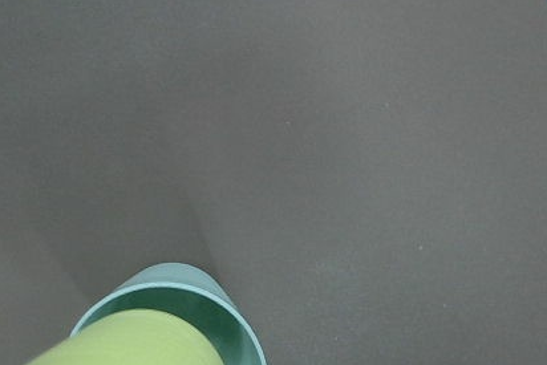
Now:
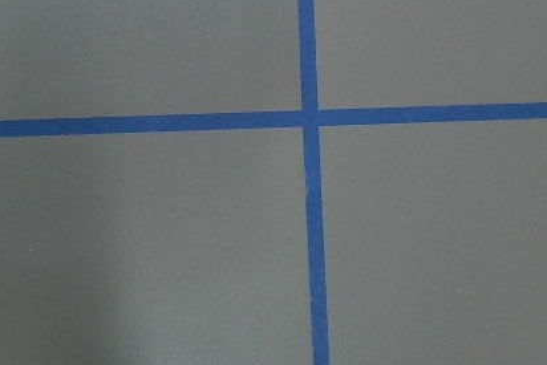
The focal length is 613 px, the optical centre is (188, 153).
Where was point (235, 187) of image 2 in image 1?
out of view
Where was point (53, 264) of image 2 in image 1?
[235, 32]
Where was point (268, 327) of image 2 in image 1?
[503, 27]
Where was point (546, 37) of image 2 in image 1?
out of view
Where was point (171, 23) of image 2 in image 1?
out of view
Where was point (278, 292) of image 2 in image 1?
out of view
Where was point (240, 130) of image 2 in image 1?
out of view
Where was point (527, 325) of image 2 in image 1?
out of view
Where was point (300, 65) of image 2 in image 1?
out of view
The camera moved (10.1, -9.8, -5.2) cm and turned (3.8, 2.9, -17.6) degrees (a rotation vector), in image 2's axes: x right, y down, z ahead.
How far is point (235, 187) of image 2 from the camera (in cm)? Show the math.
In image 1: out of view, so can't triangulate
Depth ≈ 36.5 cm
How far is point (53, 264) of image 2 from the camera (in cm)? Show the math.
In image 1: (235, 32)
Lens distortion: small
Corrected for the turn = (235, 32) rotated by (-3.8, -2.9, 17.6) degrees = (232, 88)
Shift in x = 232 − 53 = 179 px
Pixels from centre = 232 − 188 = 44 px
Depth = (focal length × move right − pixels from centre × move ahead) ÷ shift = (613 × 10.1 − 44 × (-5.2)) ÷ 179 = (6191.3 − (-228.8)) ÷ 179 = 6420.1 ÷ 179 = 35.9 cm
